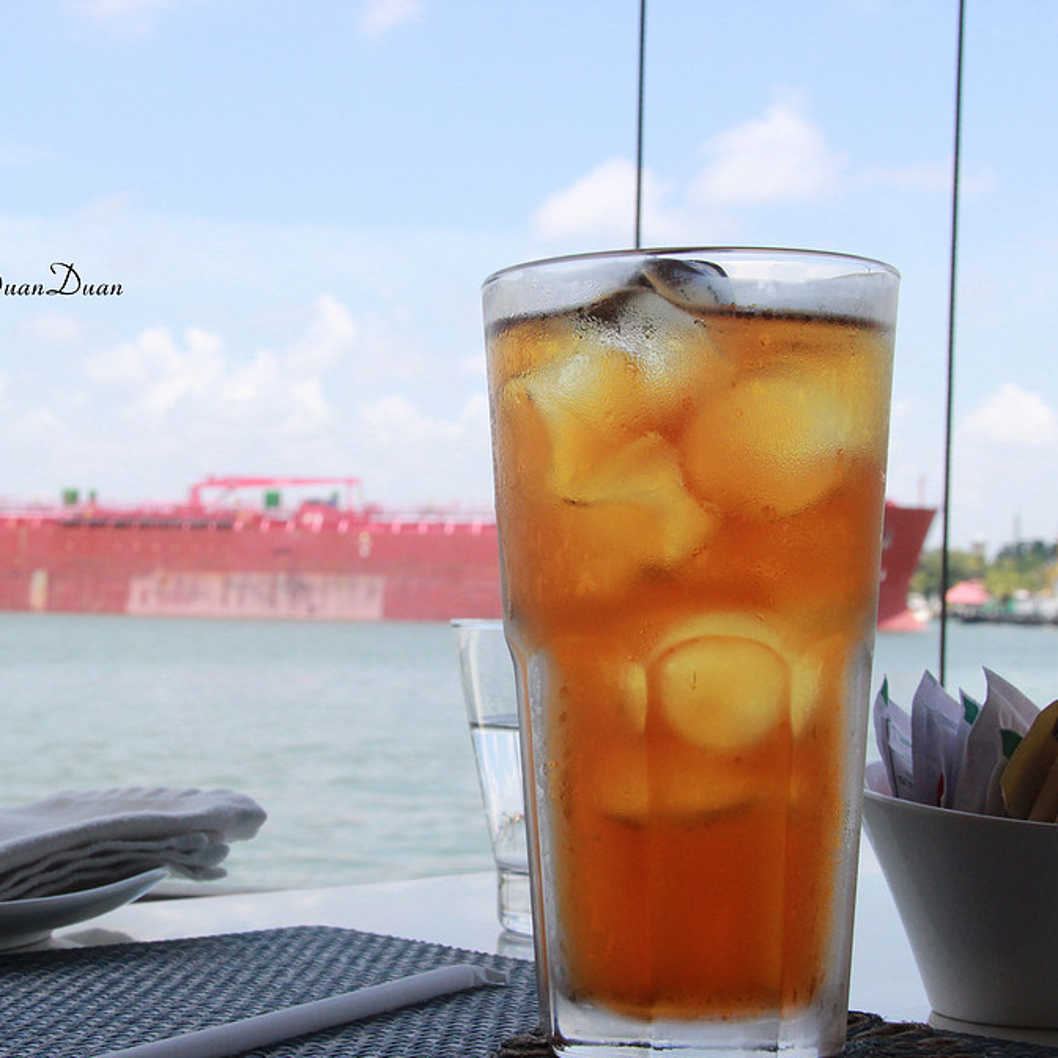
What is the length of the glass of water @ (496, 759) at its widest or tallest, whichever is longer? 93 mm.
